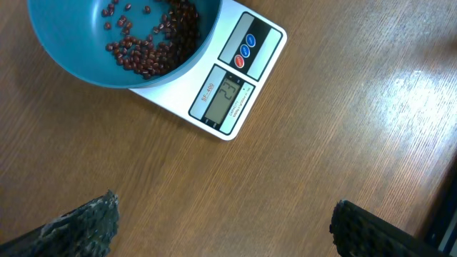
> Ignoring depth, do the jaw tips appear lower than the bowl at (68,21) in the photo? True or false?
True.
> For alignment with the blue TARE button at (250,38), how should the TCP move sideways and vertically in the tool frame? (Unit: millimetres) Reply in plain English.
25 millimeters right and 48 millimeters up, roughly.
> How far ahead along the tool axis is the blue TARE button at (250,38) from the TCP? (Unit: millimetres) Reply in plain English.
226 millimeters in the pointing direction.
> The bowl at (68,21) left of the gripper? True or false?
True
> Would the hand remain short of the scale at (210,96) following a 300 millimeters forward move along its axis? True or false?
False
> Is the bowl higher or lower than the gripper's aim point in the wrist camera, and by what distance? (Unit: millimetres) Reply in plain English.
About 68 millimeters up.
